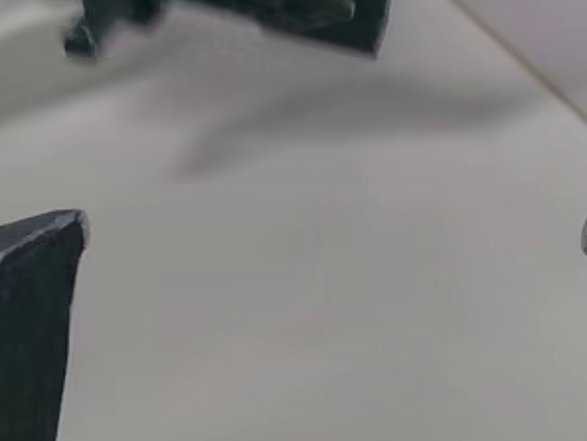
So how far away from us is the spot at pixel (x=524, y=34) in this picture?
(A) 338 mm
(B) 650 mm
Answer: (A)
the depth at the spot at pixel (x=400, y=105)?
(A) 308 mm
(B) 676 mm
Answer: (A)
Estimate depth: the spot at pixel (x=522, y=163).
(A) 114 mm
(B) 182 mm
(C) 291 mm
Answer: (C)
What distance separates the spot at pixel (x=52, y=182) from the camera?
(A) 618 mm
(B) 286 mm
Answer: (B)
Tell me the distance from the viewpoint to the spot at pixel (x=340, y=182).
(A) 282 mm
(B) 132 mm
(C) 62 mm
(D) 602 mm
Answer: (A)
camera to the spot at pixel (x=56, y=131) distance pls
(A) 80 mm
(B) 155 mm
(C) 302 mm
Answer: (C)
